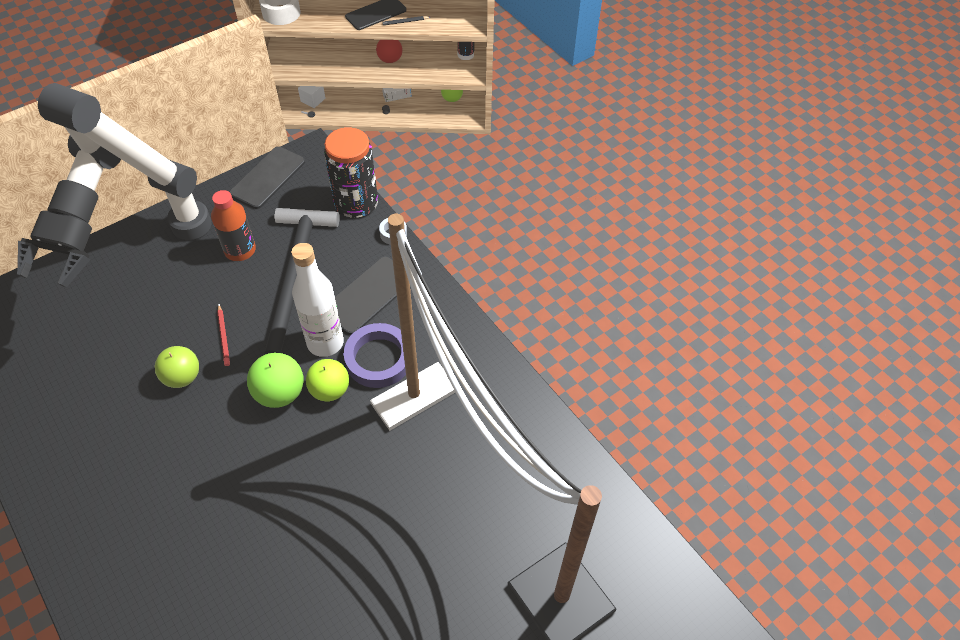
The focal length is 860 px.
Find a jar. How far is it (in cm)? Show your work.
Position in the image: (351, 172)
Opposite edges: (343, 128), (360, 216)
Span in pixels = √((360 - 343)² + (216 - 128)²) = 90 px
Real span ≈ 15.8 cm
Depth = focal length × real span / span in pixels = 860 × 15.8 / 90 = 151.0 cm
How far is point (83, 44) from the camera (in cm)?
282.0
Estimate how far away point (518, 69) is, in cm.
277.3
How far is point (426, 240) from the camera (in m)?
2.36
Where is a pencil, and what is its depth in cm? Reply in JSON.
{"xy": [223, 336], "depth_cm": 138.6}
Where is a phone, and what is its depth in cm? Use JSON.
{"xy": [267, 177], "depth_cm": 158.8}
